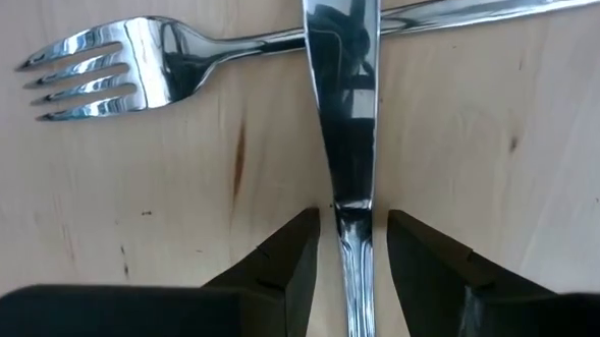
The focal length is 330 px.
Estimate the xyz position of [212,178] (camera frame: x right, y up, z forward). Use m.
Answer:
(-0.027, -0.003, 0.102)

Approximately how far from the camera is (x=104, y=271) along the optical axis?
109 millimetres

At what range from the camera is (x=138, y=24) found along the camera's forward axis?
0.279 feet

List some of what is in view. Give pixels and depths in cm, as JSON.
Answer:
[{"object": "fork", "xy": [117, 66], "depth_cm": 8.9}, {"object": "knife", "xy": [342, 105], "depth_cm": 9.1}]

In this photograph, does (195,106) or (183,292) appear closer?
(183,292)

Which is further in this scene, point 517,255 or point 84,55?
point 517,255

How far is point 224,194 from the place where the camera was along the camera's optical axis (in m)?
0.103

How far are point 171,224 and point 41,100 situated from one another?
0.049m

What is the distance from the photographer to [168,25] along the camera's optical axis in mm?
86

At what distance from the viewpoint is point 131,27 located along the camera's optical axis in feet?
0.280

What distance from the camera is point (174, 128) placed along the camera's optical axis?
9.7cm

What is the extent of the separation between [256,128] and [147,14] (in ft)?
0.135

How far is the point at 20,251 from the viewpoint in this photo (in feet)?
0.348

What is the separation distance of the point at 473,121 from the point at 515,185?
0.093 feet

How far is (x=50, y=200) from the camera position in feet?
0.333

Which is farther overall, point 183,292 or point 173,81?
point 173,81

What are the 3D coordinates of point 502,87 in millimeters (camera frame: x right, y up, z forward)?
(62, 25, 97)
